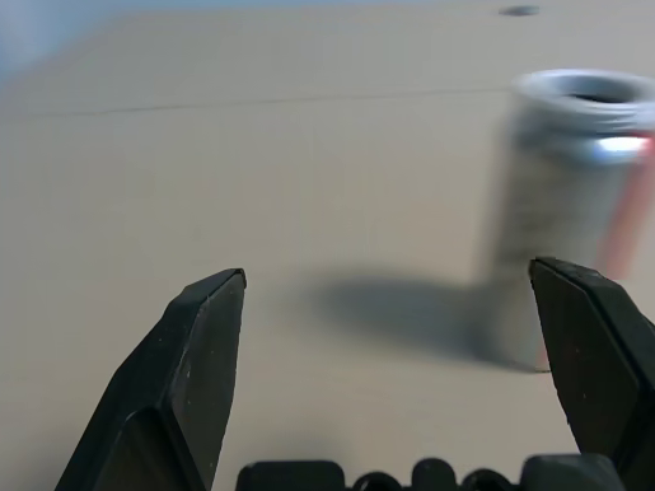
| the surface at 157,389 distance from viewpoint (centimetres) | 8 |
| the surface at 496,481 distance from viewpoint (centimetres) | 6 |
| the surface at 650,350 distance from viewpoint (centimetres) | 8 |
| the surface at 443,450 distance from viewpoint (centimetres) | 18 |
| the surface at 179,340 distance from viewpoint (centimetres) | 9 |
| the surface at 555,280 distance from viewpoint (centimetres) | 11 |
